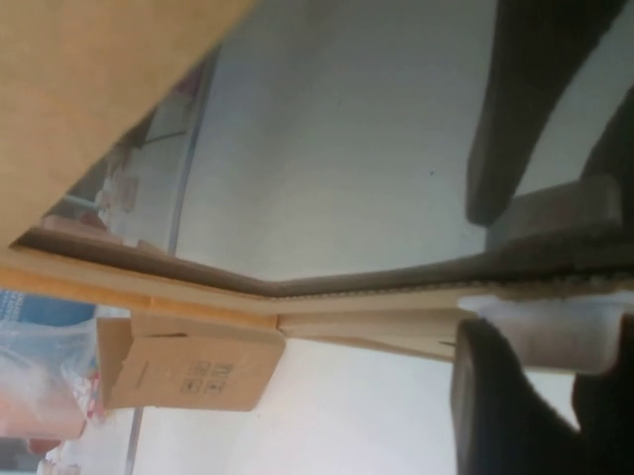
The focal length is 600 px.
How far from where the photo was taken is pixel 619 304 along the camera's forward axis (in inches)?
3.99

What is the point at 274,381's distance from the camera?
1.748ft

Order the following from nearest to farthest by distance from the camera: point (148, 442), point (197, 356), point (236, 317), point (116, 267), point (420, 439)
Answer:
point (116, 267)
point (236, 317)
point (420, 439)
point (197, 356)
point (148, 442)

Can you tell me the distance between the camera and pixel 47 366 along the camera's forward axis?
962mm

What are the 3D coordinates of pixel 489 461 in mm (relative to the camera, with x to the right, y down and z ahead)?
(20, 24, 67)

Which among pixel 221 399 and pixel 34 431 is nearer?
pixel 221 399

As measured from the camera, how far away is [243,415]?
57.1cm

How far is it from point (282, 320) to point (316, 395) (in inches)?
10.51

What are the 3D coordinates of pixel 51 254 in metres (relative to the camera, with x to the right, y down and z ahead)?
(-0.062, 0.003, 0.144)

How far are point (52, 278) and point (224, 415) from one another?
0.46 metres

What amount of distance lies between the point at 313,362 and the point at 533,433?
0.42 meters

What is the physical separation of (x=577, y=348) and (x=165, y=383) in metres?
0.42

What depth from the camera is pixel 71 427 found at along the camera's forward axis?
1.04 m

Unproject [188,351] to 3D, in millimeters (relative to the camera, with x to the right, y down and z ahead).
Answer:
(-95, 85, 471)

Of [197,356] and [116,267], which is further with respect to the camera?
[197,356]

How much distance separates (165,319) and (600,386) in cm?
39.0

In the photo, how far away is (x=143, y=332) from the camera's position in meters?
0.45

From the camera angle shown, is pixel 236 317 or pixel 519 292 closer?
pixel 519 292

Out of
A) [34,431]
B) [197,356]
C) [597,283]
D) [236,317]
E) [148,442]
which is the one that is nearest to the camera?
[597,283]

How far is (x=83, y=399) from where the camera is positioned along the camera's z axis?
3.254ft

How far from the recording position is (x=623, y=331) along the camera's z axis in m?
0.10

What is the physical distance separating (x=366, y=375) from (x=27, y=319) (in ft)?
2.51

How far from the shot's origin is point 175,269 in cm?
16.0
